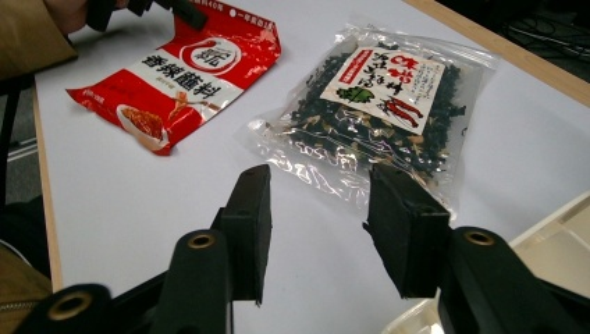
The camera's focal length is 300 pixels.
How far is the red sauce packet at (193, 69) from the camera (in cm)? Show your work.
Actual size: about 21.2 cm
Edge pixels: (115, 123), (265, 20)
Size in the image = sqrt((265 - 115)^2 + (123 - 20)^2) = 182 px
Distance = focal length * actual size / size in the image = 300 * 21.2 / 182 = 34.9 cm
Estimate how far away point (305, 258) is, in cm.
23.0
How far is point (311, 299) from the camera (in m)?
0.21
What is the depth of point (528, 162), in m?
0.28
